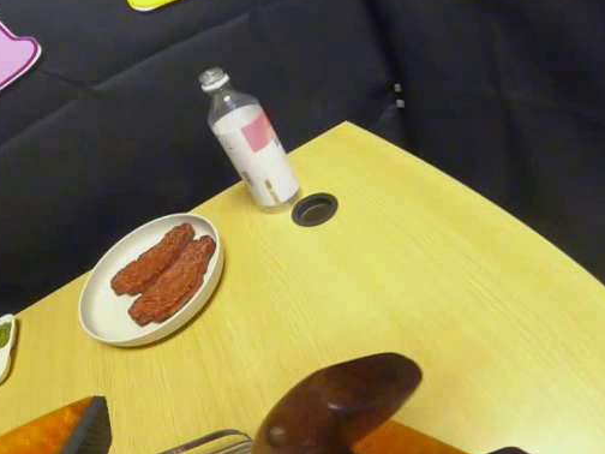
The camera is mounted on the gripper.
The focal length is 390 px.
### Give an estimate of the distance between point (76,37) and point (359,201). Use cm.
47.4 centimetres

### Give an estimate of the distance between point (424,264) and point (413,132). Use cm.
57.7 centimetres

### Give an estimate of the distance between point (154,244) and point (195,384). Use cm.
23.9 centimetres

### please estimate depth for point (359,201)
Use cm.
41.2 centimetres

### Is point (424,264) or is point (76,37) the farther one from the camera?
Point (76,37)

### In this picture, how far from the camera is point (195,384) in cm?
30.1 centimetres

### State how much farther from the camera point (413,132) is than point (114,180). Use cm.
24.1 centimetres

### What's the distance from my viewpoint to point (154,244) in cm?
47.3 centimetres

